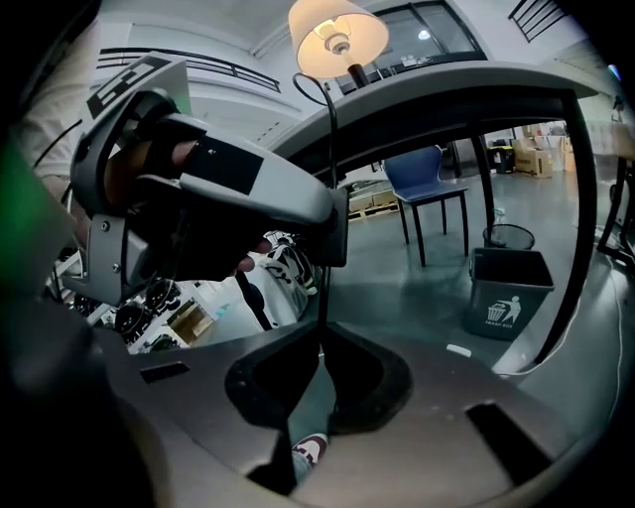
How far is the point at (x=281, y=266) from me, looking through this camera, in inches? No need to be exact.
It's 34 in away.
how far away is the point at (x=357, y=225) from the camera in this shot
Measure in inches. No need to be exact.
78 in.
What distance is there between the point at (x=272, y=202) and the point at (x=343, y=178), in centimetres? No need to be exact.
Approximately 338 cm.
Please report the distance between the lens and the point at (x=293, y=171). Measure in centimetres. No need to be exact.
That's 7 cm.
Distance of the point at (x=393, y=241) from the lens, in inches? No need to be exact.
Roughly 49 in.
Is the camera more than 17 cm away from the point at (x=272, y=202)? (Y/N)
N.
